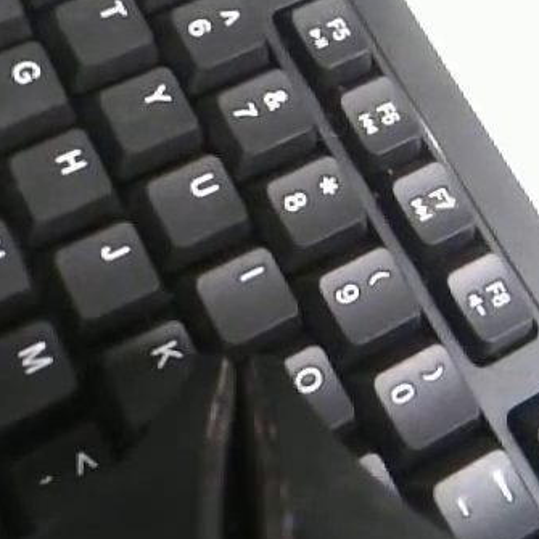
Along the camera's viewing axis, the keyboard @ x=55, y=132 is 14.1 cm out.
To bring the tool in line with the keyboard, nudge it left.
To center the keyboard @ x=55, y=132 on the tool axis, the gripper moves 3.2 cm to the left and 4.1 cm up.
